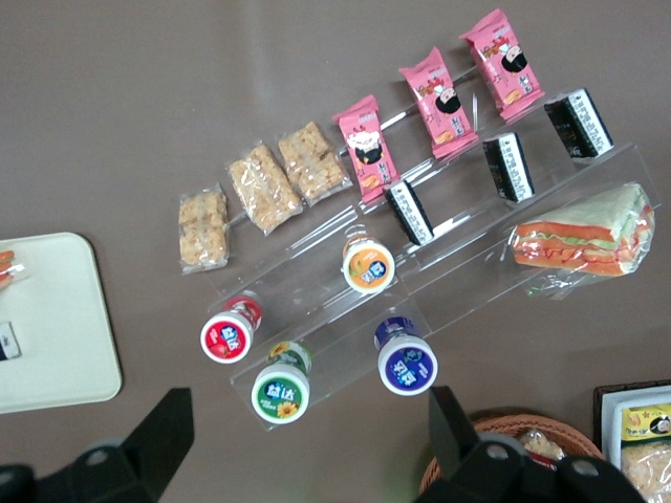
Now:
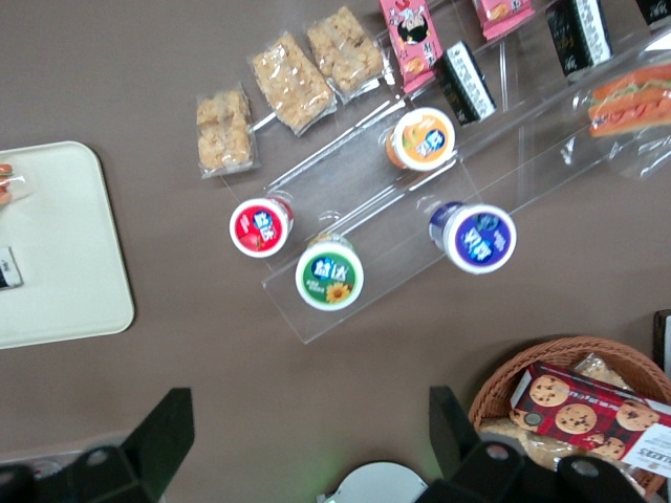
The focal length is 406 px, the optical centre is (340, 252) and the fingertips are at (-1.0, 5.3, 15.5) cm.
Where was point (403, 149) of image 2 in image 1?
[349, 276]
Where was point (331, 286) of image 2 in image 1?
[281, 405]
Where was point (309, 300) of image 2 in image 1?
[263, 414]
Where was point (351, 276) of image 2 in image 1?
[298, 396]
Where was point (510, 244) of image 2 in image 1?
[432, 372]
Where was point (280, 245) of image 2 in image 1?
[244, 353]
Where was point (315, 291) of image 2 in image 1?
[267, 408]
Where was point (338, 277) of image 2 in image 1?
[287, 397]
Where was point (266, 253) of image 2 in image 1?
[232, 360]
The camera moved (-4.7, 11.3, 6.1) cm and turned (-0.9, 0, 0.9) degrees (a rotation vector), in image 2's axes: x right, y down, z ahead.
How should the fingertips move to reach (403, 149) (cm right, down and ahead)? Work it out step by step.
Match in image 1: (349, 276)
Lens distortion: small
Corrected for the turn = (349, 276) rotated by (0.9, 0, -0.9) degrees = (349, 269)
Shift in y = 269 - 149 = 120 px
Pixels from centre = 269 - 252 = 17 px
Depth = (focal length × move down - pixels from centre × move ahead) / shift = (406 × 11.3 - 17 × 6.1) / 120 = (4587.8 - 103.7) / 120 = 4484.1 / 120 = 37.4 cm
Right of the camera = (x - centre x) × depth / focal length = (403 - 340) × 37.4 / 406 = 5.8 cm
Down from the camera = (y - centre y) × depth / focal length = (149 - 252) × 37.4 / 406 = -9.5 cm
From the fingertips = (right, down, depth) - fingertips = (5.8, -9.5, 37.4) - (-1.0, 5.3, 15.5) = (6.8, -14.8, 21.9) cm
Between the fingers? no
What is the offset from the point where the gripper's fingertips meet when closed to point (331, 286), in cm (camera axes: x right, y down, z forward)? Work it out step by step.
Match in image 1: (281, 405)
Lens distortion: small
Corrected for the turn = (281, 405) rotated by (0.9, 0, -0.9) degrees = (284, 399)
Shift in y = 399 - 286 = 113 px
Pixels from centre = 399 - 252 = 147 px
Depth = (focal length × move down - pixels from centre × move ahead) / shift = (406 × 11.3 - 147 × 6.1) / 113 = (4587.8 - 896.7) / 113 = 3691.1 / 113 = 32.7 cm
Right of the camera = (x - centre x) × depth / focal length = (331 - 340) × 32.7 / 406 = -0.7 cm
Down from the camera = (y - centre y) × depth / focal length = (286 - 252) × 32.7 / 406 = 2.7 cm
From the fingertips = (right, down, depth) - fingertips = (-0.7, 2.7, 32.7) - (-1.0, 5.3, 15.5) = (0.3, -2.6, 17.2) cm
Between the fingers? no
